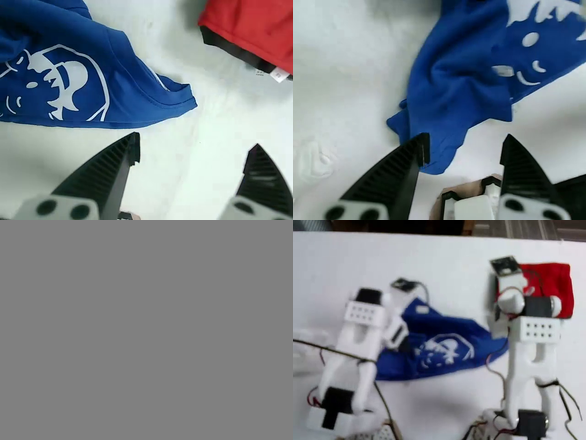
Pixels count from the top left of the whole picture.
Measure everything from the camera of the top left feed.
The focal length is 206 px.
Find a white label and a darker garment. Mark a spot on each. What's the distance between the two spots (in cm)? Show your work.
White label: at (277, 74), depth: about 20.3 cm
Darker garment: at (229, 48), depth: about 19.7 cm
Offset in the image plane: about 5.4 cm
Depth offset = 20.3 - 19.7 = 0.6 cm
Distance = sqrt(offset in the image plane^2 + depth offset^2) = sqrt(5.4^2 + 0.6^2) = 5.4 cm
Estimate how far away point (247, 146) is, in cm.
26.5
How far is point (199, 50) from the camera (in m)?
0.24
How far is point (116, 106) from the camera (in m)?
0.22
